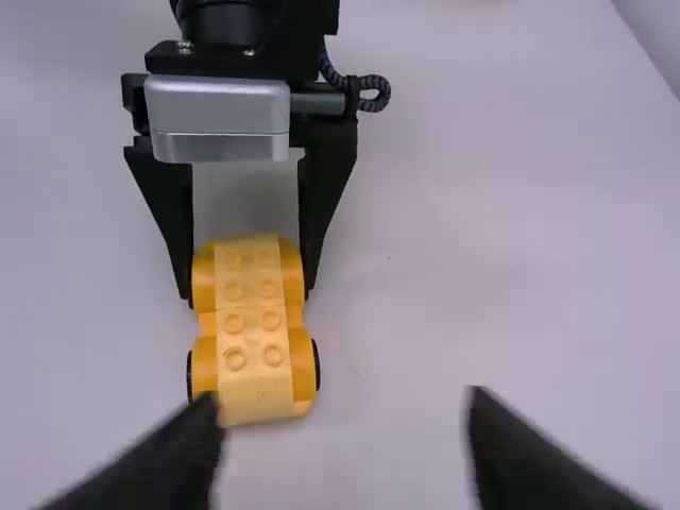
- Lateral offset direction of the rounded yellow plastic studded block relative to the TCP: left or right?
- left
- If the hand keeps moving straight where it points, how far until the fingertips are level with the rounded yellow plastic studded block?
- 76 millimetres
